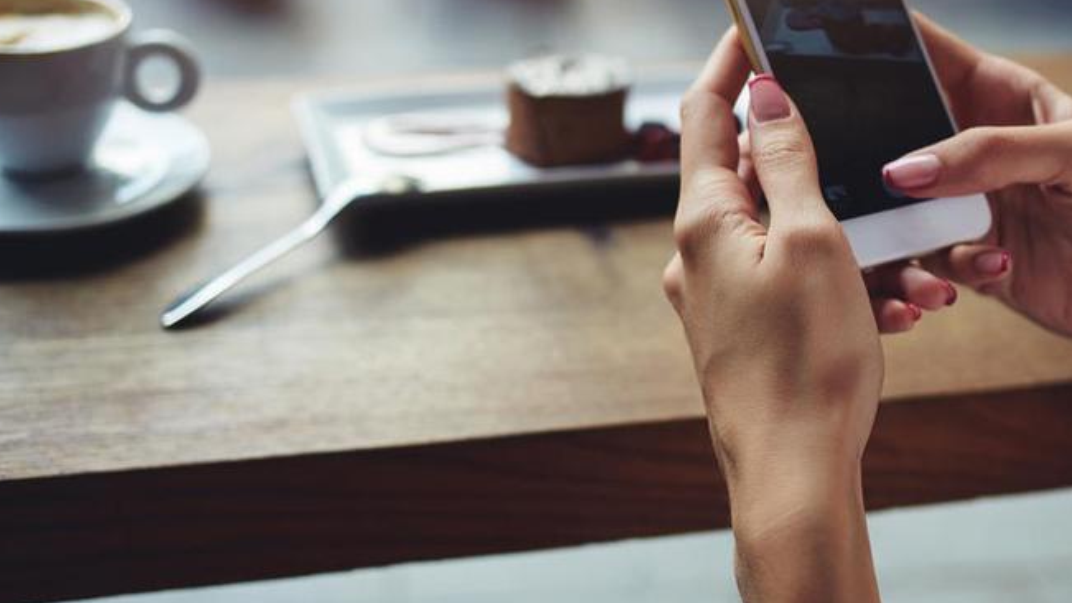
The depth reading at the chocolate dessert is 83.2 cm.
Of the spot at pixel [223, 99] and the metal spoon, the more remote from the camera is the spot at pixel [223, 99].
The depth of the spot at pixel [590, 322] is 75.4 cm.
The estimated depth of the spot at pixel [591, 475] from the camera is 70.1 cm.
